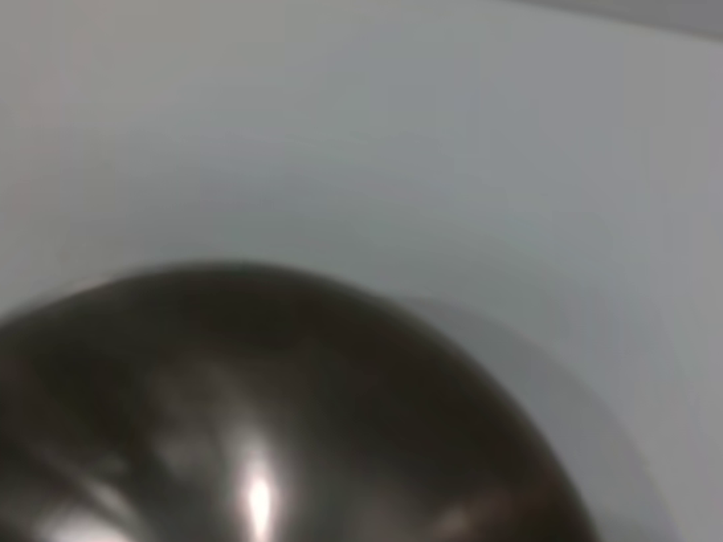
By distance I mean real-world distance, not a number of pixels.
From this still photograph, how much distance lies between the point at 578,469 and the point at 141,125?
24.0 centimetres

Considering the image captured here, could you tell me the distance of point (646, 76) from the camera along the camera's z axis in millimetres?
373

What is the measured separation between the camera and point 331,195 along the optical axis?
1.148 feet

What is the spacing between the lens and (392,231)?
0.342m

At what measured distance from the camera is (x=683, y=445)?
0.306 metres

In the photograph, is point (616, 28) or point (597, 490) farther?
point (616, 28)

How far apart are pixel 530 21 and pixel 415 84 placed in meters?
0.067

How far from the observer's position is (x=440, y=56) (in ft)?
1.244

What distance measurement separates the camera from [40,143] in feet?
1.205

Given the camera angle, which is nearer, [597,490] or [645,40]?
[597,490]

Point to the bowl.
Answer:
(237,449)

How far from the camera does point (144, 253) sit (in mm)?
343

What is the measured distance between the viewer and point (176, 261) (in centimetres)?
34.3

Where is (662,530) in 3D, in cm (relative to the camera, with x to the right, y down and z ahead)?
(11.2, 9.6, 29.6)

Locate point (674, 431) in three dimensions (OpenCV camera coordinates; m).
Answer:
(0.121, 0.062, 0.309)

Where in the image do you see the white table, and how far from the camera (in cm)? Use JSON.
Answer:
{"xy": [344, 118], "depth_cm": 36.7}

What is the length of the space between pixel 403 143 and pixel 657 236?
0.117m

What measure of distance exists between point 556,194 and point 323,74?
4.78 inches
